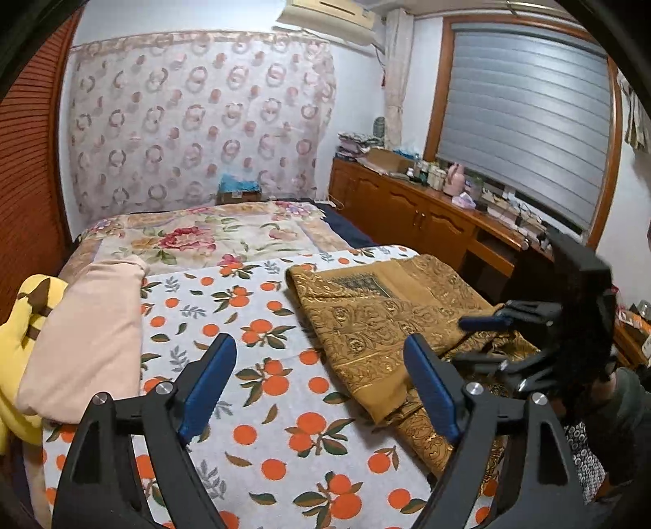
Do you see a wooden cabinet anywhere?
yes
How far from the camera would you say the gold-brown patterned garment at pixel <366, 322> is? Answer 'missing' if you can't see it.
299mm
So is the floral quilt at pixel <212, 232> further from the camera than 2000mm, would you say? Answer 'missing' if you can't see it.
no
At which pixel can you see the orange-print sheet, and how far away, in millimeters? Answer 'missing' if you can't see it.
<244, 309>, 311mm
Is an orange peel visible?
no
